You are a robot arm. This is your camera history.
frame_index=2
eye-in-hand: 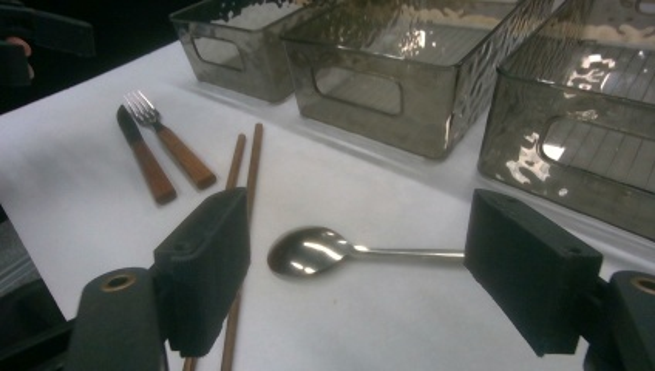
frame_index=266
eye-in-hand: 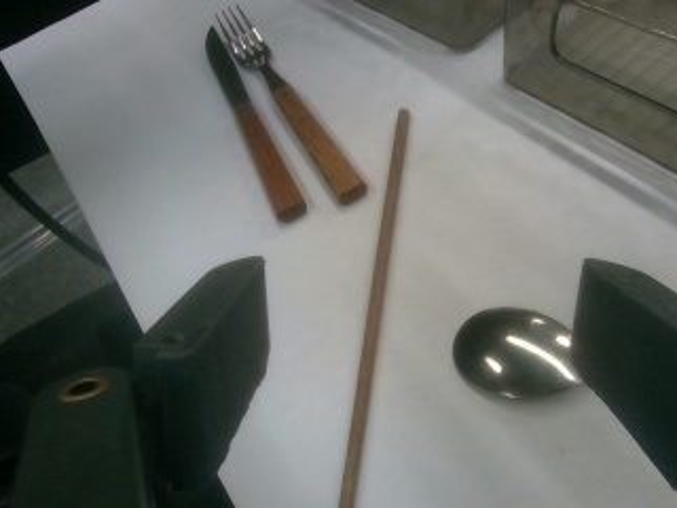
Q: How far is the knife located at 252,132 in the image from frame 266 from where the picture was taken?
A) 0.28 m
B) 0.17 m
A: A) 0.28 m
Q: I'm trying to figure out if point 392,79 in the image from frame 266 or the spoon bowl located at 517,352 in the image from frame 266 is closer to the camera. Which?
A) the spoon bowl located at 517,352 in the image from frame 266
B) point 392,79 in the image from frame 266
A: A) the spoon bowl located at 517,352 in the image from frame 266
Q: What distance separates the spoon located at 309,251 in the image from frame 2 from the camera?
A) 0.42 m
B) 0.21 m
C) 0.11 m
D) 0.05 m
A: B) 0.21 m
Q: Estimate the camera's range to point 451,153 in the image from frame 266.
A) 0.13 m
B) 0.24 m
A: B) 0.24 m
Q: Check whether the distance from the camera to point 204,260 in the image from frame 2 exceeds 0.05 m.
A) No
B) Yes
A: B) Yes
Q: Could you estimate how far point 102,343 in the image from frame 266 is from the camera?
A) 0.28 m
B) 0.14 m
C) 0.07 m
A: A) 0.28 m
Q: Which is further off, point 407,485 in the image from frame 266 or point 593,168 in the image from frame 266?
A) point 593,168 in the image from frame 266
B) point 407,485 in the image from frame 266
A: A) point 593,168 in the image from frame 266
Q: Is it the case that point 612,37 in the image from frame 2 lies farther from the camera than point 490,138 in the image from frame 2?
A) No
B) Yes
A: B) Yes
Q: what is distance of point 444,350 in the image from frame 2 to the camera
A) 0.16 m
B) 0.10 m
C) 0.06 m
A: A) 0.16 m
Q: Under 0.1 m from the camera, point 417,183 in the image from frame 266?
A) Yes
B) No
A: B) No
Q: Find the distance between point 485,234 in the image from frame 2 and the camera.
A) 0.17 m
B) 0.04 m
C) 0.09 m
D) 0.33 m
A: C) 0.09 m
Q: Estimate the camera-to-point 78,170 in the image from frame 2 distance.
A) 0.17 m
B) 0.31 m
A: B) 0.31 m
